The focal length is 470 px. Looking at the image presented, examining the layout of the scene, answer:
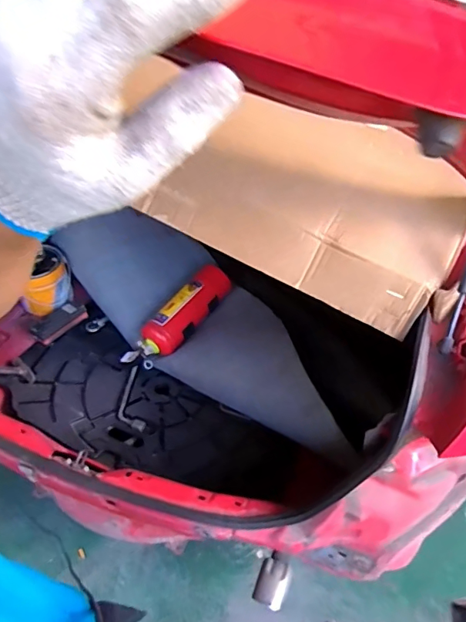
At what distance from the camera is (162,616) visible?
1.314 m

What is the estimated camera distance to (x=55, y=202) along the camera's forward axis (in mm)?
228

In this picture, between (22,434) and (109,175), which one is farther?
(22,434)

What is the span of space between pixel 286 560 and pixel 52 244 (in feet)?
3.787

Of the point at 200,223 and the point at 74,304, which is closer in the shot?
the point at 200,223

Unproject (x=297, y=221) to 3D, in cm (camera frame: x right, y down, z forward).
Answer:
(11.4, -15.6, 82.6)

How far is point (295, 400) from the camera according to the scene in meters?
1.076

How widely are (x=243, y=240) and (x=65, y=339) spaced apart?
2.710 ft

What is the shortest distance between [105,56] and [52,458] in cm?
95.3

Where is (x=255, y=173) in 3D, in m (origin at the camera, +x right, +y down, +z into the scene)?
(0.040, -0.243, 0.838)

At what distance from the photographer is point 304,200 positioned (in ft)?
2.719

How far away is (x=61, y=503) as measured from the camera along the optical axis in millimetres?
1132

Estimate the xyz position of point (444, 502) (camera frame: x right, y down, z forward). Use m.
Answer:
(0.409, 0.368, 0.876)

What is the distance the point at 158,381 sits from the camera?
52.67 inches

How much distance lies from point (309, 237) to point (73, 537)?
4.002ft

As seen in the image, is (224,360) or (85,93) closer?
(85,93)

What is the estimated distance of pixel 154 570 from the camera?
1.408 metres

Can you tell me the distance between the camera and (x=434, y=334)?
0.817 m

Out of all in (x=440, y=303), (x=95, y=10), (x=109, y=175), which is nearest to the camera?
(x=95, y=10)

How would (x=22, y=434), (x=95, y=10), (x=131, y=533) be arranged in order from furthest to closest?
(x=131, y=533)
(x=22, y=434)
(x=95, y=10)

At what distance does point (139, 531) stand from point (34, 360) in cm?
63.0

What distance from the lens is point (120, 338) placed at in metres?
1.452

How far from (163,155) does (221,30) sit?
0.178 ft
